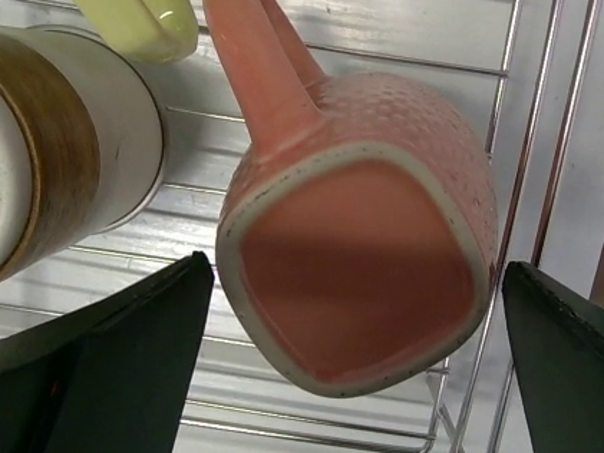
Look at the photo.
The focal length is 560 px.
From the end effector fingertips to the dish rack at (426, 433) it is 15.0 cm.
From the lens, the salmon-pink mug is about 10.9 cm away.
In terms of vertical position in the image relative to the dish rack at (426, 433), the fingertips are further up.
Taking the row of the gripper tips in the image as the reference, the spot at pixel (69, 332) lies below it.
